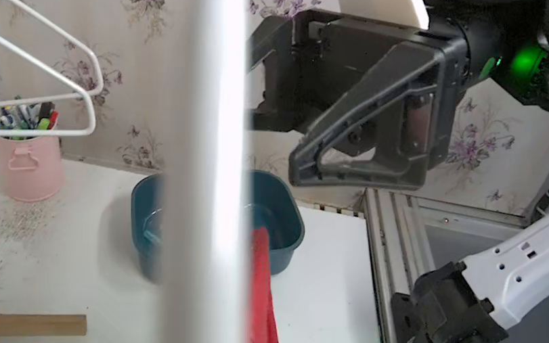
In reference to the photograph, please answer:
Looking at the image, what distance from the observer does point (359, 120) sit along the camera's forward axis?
0.20 m

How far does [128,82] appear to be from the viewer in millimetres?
771

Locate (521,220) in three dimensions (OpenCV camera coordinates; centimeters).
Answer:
(43.0, 7.9, 87.6)

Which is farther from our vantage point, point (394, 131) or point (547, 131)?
point (547, 131)

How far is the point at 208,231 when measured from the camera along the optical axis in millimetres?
65

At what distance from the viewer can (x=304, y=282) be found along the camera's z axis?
2.244 ft

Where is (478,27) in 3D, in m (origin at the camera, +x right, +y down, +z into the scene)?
(0.113, -0.077, 0.270)

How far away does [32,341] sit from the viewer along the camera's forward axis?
0.53 metres

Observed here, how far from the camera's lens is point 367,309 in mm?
673

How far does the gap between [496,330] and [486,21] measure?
12.95 inches

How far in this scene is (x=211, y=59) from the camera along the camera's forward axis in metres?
0.07

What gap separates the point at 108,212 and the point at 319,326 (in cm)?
35.6

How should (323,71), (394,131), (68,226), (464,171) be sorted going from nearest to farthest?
(394,131) < (323,71) < (68,226) < (464,171)

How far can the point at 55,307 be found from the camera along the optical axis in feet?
1.87

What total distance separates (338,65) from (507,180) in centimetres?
68.4

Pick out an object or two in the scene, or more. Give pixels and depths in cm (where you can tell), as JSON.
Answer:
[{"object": "dark bin", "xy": [287, 227], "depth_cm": 70.8}, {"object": "hanger", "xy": [206, 163]}]

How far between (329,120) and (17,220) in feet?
2.07

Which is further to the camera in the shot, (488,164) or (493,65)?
(488,164)
